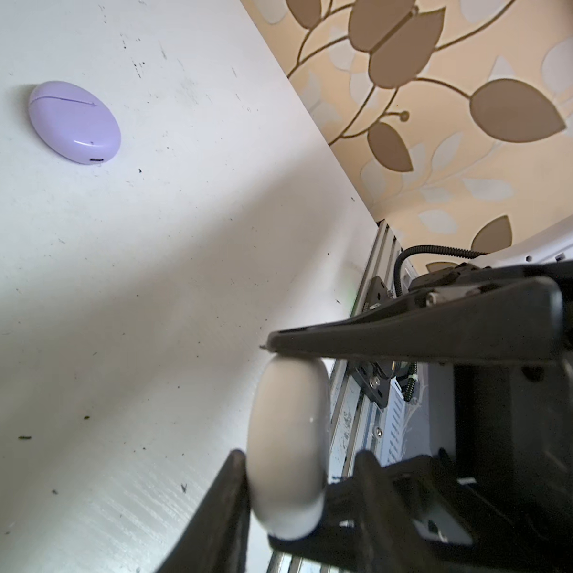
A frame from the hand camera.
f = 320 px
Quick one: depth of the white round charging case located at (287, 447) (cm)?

7.9 cm from the camera.

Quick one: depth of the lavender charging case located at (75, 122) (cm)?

19.8 cm from the camera.

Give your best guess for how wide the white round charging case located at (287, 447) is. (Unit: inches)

About 0.8 in.

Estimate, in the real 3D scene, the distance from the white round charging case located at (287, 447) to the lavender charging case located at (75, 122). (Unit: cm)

Around 22.4 cm.

